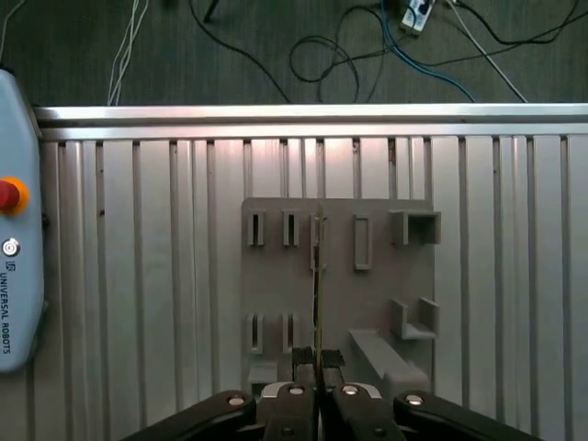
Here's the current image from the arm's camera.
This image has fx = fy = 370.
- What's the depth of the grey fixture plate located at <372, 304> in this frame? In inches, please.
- 15.5 inches.
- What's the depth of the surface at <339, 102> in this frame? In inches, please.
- 48.7 inches.
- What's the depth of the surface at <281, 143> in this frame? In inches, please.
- 15.9 inches.
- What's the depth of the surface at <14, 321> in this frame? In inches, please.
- 13.7 inches.
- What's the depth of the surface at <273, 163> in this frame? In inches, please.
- 15.7 inches.
